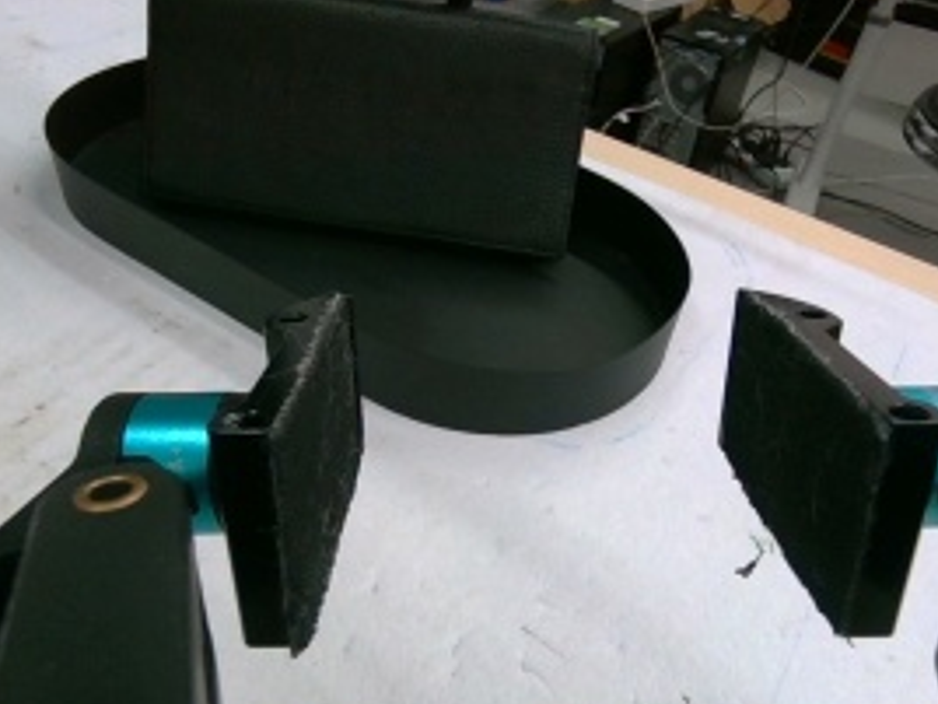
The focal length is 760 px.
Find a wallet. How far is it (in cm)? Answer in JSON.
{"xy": [355, 110], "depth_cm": 31.4}
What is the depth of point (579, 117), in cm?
31.0
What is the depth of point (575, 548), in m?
0.23
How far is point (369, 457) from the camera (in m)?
0.24
